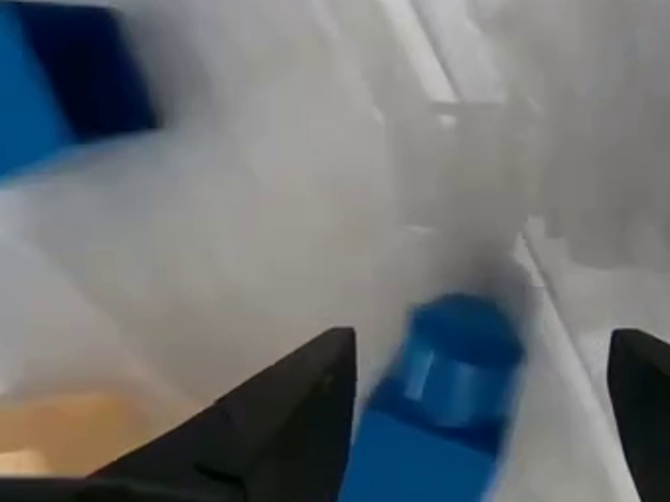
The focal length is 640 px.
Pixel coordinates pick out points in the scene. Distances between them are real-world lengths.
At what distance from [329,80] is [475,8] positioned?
0.036 metres

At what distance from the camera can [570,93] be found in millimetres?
128

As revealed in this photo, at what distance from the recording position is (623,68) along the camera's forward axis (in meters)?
0.123

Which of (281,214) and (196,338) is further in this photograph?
(196,338)

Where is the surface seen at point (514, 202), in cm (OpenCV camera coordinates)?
(4.0, -1.1, 13.9)

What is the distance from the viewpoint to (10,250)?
19.9 centimetres

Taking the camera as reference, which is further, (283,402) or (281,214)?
(281,214)

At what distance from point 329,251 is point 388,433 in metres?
0.050

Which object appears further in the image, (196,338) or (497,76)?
(196,338)

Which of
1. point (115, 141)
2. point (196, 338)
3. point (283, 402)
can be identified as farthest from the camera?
point (196, 338)

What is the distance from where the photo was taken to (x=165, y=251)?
17.9 cm

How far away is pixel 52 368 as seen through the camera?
0.208m

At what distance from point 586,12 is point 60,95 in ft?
0.357

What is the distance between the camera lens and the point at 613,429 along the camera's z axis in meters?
0.146

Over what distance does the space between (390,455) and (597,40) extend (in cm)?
9.4

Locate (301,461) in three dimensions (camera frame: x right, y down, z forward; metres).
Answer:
(-0.004, 0.025, 0.076)

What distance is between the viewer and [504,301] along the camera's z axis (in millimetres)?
147

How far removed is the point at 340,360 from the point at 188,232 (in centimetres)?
9.2

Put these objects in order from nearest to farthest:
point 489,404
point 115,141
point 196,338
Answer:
point 489,404 → point 115,141 → point 196,338

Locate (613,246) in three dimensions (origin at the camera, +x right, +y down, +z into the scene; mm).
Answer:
(61, -1, 134)

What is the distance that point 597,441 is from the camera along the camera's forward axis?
14.9 cm

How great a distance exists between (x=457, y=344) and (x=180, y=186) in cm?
8.5

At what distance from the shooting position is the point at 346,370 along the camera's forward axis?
0.095 metres
